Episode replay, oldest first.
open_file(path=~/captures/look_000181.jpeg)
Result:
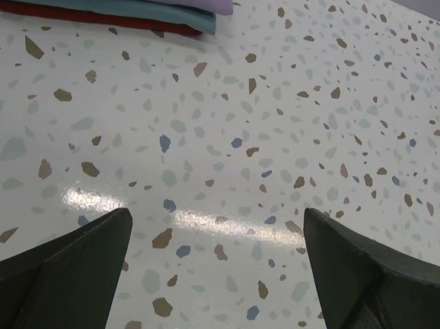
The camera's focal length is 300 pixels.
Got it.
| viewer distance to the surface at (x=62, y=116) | 12.9 in |
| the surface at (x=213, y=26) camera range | 14.6 in |
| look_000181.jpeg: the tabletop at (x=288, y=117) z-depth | 16.0 in |
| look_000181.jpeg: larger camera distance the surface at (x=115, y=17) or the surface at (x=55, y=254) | the surface at (x=115, y=17) |
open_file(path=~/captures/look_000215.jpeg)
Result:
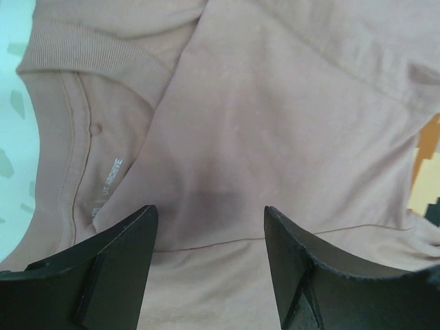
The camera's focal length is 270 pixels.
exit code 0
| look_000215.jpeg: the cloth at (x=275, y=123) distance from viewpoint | 6.9 in |
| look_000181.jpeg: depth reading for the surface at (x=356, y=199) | 15.5 in |
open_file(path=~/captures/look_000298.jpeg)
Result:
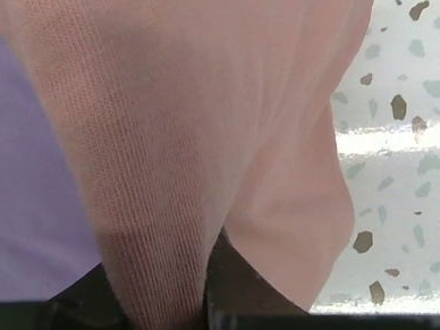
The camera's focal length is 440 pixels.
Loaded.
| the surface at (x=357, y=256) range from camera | 14.3 in |
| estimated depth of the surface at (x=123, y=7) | 2.9 in |
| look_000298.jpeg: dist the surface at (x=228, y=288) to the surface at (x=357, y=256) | 12.1 in |
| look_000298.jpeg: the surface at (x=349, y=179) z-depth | 14.3 in |
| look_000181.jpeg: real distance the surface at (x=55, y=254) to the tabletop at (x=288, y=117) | 14.2 in |
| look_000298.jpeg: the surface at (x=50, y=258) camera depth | 11.9 in |
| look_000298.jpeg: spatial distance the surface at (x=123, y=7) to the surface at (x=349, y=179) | 12.4 in |
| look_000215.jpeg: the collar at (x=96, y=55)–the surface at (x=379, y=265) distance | 6.4 in |
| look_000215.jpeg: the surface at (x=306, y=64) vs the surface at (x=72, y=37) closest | the surface at (x=72, y=37) |
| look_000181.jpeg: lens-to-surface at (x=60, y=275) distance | 3.5 in |
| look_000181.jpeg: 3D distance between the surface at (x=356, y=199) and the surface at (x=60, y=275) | 15.1 in |
